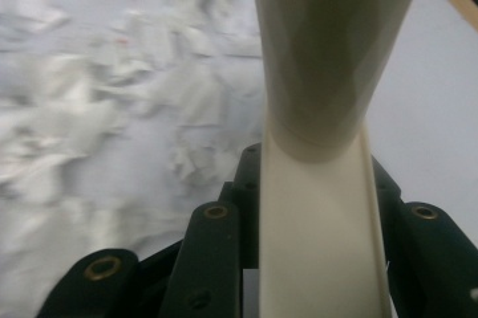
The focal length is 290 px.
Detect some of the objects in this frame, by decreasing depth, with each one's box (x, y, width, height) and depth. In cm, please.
1. white paper scrap: [222, 34, 40, 23]; 17.9 cm
2. white paper scrap: [183, 26, 35, 30]; 17.2 cm
3. white paper scrap: [109, 9, 36, 28]; 16.4 cm
4. white paper scrap: [137, 19, 41, 50]; 16.2 cm
5. white paper scrap: [177, 65, 47, 61]; 15.5 cm
6. white paper scrap: [149, 61, 45, 45]; 15.0 cm
7. white paper scrap: [88, 36, 29, 30]; 14.4 cm
8. white paper scrap: [171, 130, 88, 58]; 14.3 cm
9. white paper scrap: [108, 60, 45, 25]; 14.0 cm
10. white paper scrap: [36, 54, 57, 55]; 12.8 cm
11. white paper scrap: [64, 99, 61, 57]; 12.8 cm
12. white paper scrap: [90, 199, 95, 51]; 11.9 cm
13. white paper scrap: [11, 154, 62, 50]; 11.2 cm

